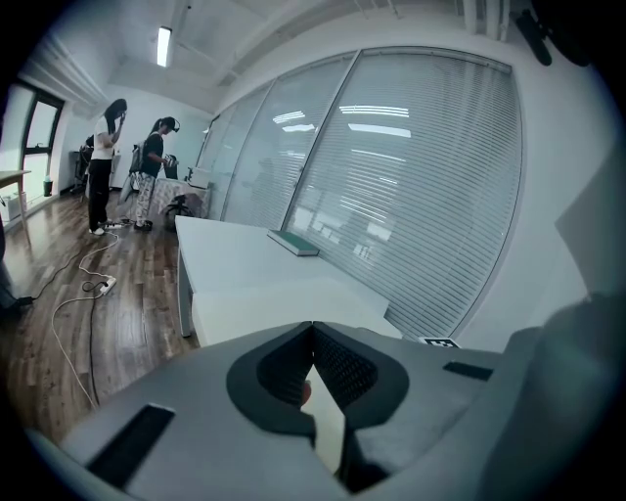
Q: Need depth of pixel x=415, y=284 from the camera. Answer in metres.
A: About 0.522 metres
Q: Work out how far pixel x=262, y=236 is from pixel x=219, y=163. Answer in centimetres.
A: About 192.1 centimetres
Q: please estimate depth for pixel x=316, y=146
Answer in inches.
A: About 32.1 inches
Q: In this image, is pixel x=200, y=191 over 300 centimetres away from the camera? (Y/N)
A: N
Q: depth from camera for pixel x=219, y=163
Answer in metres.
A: About 1.762 metres
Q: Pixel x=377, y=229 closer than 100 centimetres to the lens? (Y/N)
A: Y
